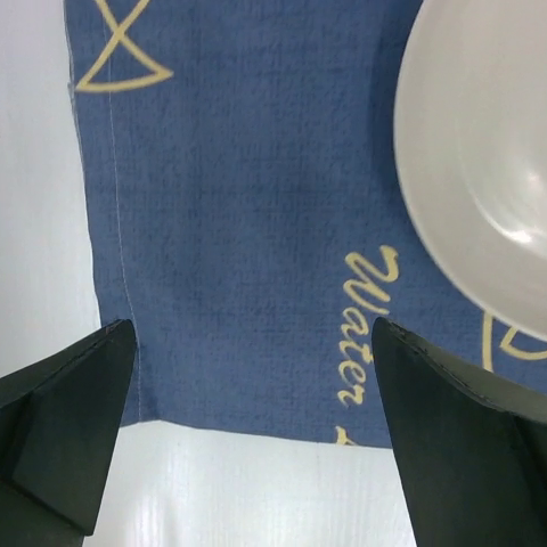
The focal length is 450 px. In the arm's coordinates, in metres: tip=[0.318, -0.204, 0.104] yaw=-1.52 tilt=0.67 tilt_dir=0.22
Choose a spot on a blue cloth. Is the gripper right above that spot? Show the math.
Blue cloth: pixel (254, 238)
Where the gripper would land: (274, 279)
Gap right in the picture: about -0.010 m
Gap up in the picture: about 0.021 m
Picture right, in the arm's axes = (cos(yaw), sin(yaw)) = (cos(-1.52), sin(-1.52)) = (0.051, -0.999)
Picture up, in the arm's axes = (-sin(yaw), cos(yaw)) = (0.999, 0.051)
Move = gap right * picture right + gap up * picture up = -0.010 * (0.051, -0.999) + 0.021 * (0.999, 0.051) = (0.020, 0.011) m
Target = tip + move = (0.318, -0.204) + (0.020, 0.011) = (0.338, -0.193) m
Distance to move = sqrt(0.020^2 + 0.011^2) = 0.023 m
Lined up (within 0.02 m)? 0.023 >= 0.02, so no
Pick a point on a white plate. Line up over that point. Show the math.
White plate: pixel (501, 101)
Where the gripper would land: (274, 279)
Gap right in the picture: about 0.097 m
Gap up in the picture: about 0.081 m
Picture right, in the arm's axes = (cos(yaw), sin(yaw)) = (cos(-1.52), sin(-1.52)) = (0.051, -0.999)
Picture up, in the arm's axes = (-sin(yaw), cos(yaw)) = (0.999, 0.051)
Move = gap right * picture right + gap up * picture up = 0.097 * (0.051, -0.999) + 0.081 * (0.999, 0.051) = (0.086, -0.093) m
Target = tip + move = (0.318, -0.204) + (0.086, -0.093) = (0.404, -0.297) m
Distance to move = sqrt(0.086^2 + (-0.093)^2) = 0.127 m
Lined up before the move (within 0.02 m)? 0.127 >= 0.02, so no
